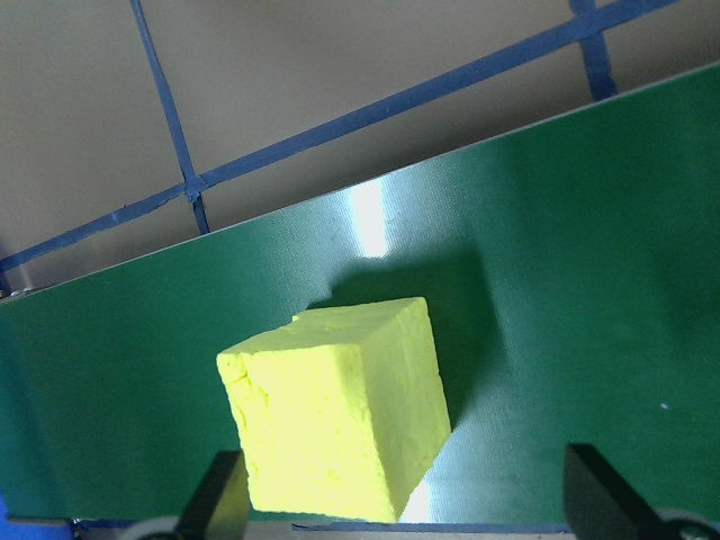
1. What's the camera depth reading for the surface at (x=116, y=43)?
13.2 inches
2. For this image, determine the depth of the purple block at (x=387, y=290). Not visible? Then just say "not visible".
not visible
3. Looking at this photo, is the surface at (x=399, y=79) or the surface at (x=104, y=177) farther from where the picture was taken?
the surface at (x=104, y=177)
